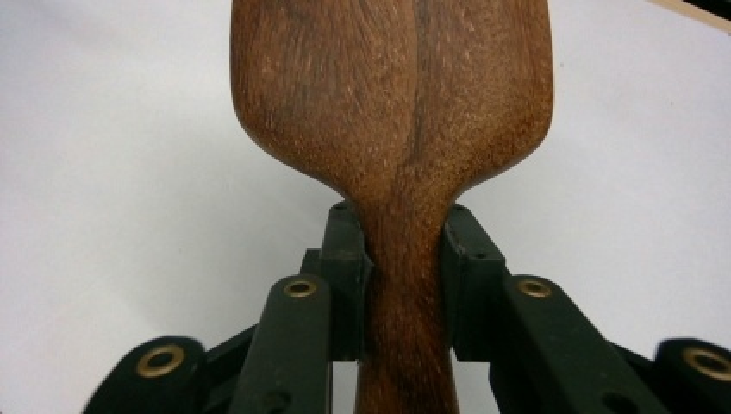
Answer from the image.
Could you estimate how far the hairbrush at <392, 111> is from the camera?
0.079 m.
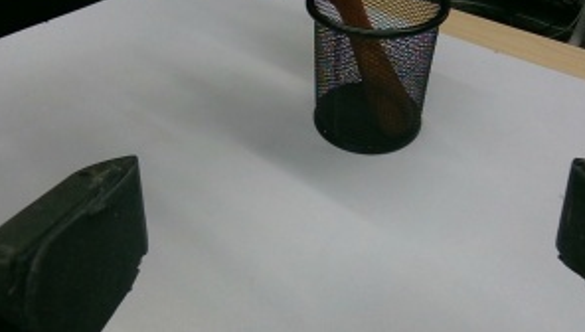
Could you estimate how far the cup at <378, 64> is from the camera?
0.254 m.
